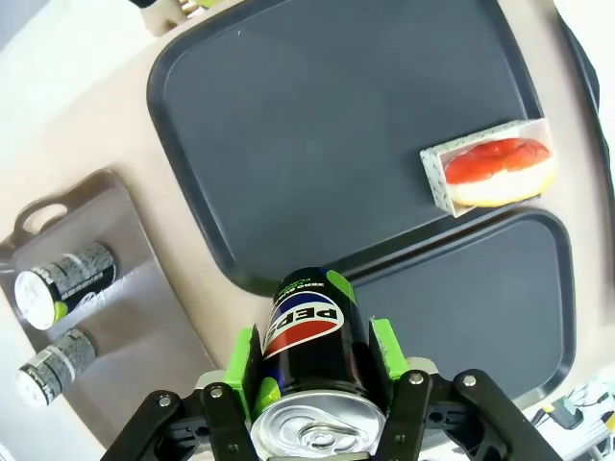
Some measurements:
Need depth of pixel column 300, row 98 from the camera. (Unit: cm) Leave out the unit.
28.5

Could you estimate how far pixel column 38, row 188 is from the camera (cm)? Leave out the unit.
32.7

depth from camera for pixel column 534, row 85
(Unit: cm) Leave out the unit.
26.2

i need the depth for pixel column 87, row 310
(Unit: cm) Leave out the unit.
35.9

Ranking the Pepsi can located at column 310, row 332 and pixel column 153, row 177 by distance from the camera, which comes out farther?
pixel column 153, row 177

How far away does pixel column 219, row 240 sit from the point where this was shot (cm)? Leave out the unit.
32.2

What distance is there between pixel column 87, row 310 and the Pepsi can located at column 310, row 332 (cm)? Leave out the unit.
34.4

